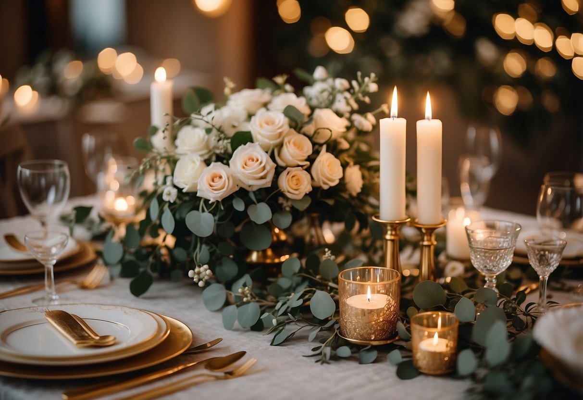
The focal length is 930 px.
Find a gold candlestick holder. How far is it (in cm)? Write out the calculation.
Pixel: (427, 249)
Endpoints: (427, 225), (427, 280)
Span in the image = 280 - 225 = 55 px
Physical span ≈ 8.2 cm
Distance from the camera = focal length · physical span / span in the image = 930 · 8.2 / 55 = 138.7 cm
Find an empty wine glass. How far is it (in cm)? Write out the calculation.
Pixel: (544, 262)
Endpoints: (541, 312), (545, 237)
Span in the image = √((545 - 541)² + (312 - 237)²) = 75 px
Physical span ≈ 10.6 cm
Distance from the camera = focal length · physical span / span in the image = 930 · 10.6 / 75 = 131.4 cm
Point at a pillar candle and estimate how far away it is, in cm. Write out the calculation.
Pixel: (393, 166)
Endpoints: (391, 220), (395, 86)
Span in the image = √((395 - 391)² + (220 - 86)²) = 134 px
Physical span ≈ 19.4 cm
Distance from the camera = focal length · physical span / span in the image = 930 · 19.4 / 134 = 134.6 cm
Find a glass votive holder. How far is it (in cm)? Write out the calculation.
Pixel: (369, 304)
Endpoints: (368, 344), (369, 266)
Span in the image = √((369 - 368)² + (344 - 266)²) = 78 px
Physical span ≈ 10.4 cm
Distance from the camera = focal length · physical span / span in the image = 930 · 10.4 / 78 = 124.0 cm
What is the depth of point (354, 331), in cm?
123.9
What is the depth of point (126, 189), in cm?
183.6
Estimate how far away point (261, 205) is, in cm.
139.2
